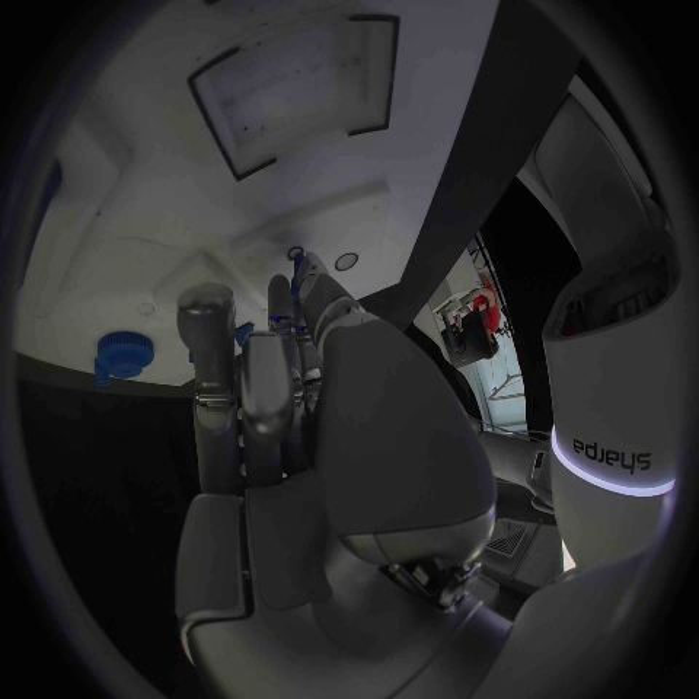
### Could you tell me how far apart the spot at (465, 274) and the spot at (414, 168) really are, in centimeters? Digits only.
184.1

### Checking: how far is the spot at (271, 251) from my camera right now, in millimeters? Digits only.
123

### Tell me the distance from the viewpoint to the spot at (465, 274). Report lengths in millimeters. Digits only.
1548

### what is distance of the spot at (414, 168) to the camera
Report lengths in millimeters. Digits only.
106

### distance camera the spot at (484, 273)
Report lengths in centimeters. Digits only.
208.5

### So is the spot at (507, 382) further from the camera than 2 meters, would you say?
yep

